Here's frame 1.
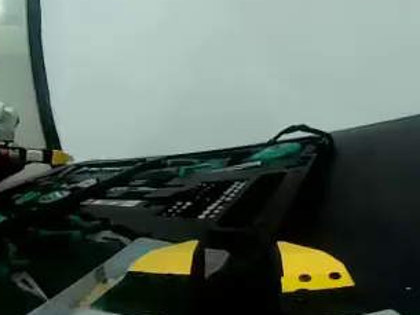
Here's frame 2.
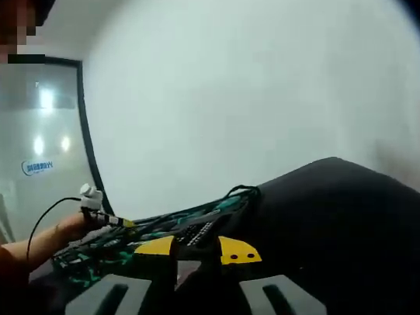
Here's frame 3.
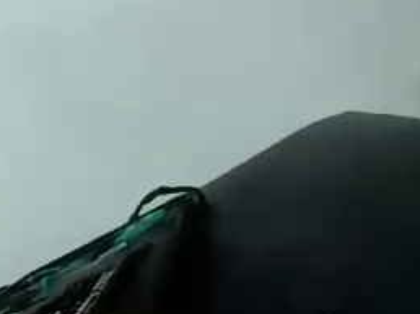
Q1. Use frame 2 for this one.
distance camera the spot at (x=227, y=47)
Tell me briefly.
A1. Estimated at 53.2 cm.

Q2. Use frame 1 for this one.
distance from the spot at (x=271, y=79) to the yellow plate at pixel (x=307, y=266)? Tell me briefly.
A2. Somewhere around 51.4 cm.

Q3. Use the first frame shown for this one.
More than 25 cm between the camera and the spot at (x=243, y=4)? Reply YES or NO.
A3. YES

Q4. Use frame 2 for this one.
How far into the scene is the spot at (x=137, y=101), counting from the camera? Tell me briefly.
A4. Approximately 74.6 cm.

